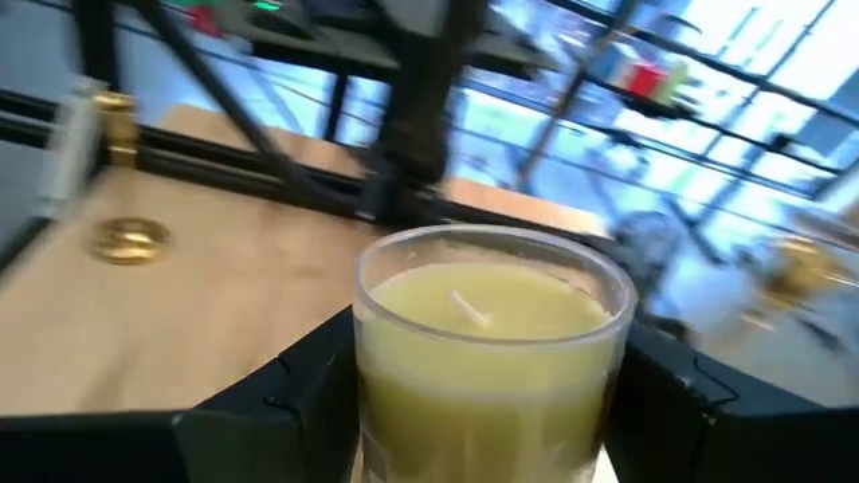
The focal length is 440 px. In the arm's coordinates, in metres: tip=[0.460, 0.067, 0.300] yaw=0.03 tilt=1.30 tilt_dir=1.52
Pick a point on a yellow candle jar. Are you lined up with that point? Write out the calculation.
Yellow candle jar: at (493, 306)
Going straight down, the gripper lands at: (479, 316)
Gap right in the picture ≈ -0.002 m
Gap up in the picture ≈ -0.008 m (measured parallel to the ground, though from here the point appears above the landing spot)
Picture right, in the arm's axes = (cos(yaw), sin(yaw)) = (cos(0.03), sin(0.03)) = (1.000, 0.030)
Picture up, in the arm's axes = (-sin(yaw), cos(yaw)) = (-0.030, 1.000)
Move = gap right × picture right + gap up × picture up = -0.002 × (1.000, 0.030) + (-0.008) × (-0.030, 1.000) = (-0.002, -0.008) m
New position = tip + move = (0.460, 0.067) + (-0.002, -0.008) = (0.458, 0.059) m
Distance to move = √((-0.002)² + (-0.008)²) = 0.008 m
Lined up (within 0.02 m)? 0.008 < 0.02, so yes
